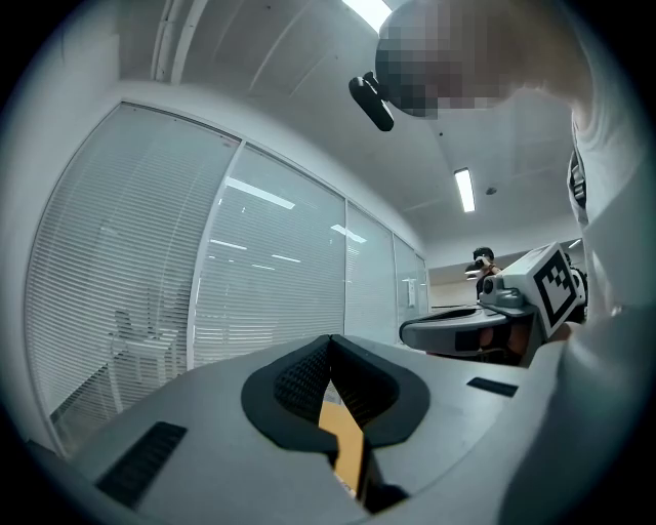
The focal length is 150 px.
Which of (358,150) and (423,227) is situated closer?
(358,150)

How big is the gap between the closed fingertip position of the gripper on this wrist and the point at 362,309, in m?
1.589

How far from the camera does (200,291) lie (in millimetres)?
664

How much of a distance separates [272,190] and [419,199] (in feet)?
10.553

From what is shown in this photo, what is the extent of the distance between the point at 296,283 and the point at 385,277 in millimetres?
1396

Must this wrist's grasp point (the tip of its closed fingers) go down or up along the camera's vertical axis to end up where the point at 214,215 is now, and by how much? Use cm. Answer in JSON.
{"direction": "up", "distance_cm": 31.2}

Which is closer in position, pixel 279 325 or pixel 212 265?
pixel 212 265

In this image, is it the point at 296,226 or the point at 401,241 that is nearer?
the point at 296,226

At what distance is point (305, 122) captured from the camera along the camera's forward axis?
1444mm

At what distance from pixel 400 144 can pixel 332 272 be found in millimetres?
2376

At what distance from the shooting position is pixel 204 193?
0.727 m

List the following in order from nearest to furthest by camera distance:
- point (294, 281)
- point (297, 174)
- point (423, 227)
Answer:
point (294, 281) → point (297, 174) → point (423, 227)

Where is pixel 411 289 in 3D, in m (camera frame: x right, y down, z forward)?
(1.562, 0.551, 2.663)

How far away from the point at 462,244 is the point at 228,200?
4.740 metres

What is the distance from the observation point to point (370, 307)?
1.695 m

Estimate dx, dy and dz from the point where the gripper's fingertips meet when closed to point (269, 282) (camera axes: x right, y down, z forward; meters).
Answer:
(-0.384, 0.089, 0.838)

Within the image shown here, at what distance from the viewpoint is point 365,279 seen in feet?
5.581

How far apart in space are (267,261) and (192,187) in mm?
652

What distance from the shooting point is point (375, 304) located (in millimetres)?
1776

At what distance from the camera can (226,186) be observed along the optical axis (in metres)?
0.824

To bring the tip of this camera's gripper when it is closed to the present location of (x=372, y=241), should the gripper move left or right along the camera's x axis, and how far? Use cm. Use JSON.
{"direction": "right", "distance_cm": 56.3}

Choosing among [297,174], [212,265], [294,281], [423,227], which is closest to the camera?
[212,265]

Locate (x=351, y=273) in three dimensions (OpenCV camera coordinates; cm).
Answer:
(23.2, 13.1, 153.7)

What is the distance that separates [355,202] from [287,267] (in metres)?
1.197

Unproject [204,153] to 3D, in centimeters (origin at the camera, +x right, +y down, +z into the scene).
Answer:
(-79.9, -69.4, 72.2)

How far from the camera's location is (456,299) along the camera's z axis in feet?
12.669

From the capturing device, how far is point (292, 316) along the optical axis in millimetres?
1020
